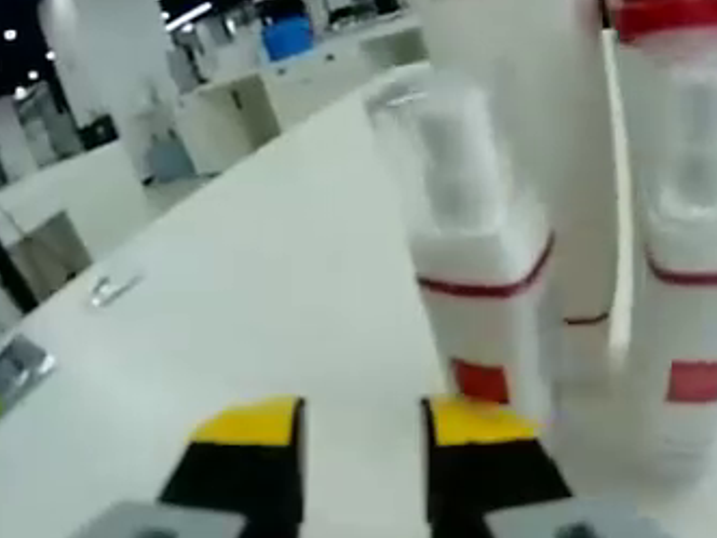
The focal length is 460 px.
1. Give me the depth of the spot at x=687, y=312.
7.0 cm, roughly.
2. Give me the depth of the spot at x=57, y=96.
388.6 cm, roughly.
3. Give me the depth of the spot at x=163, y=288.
33.9 cm, roughly.
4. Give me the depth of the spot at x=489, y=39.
9.6 cm, roughly.
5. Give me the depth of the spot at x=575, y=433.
13.2 cm, roughly.
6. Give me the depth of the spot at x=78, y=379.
25.8 cm, roughly.
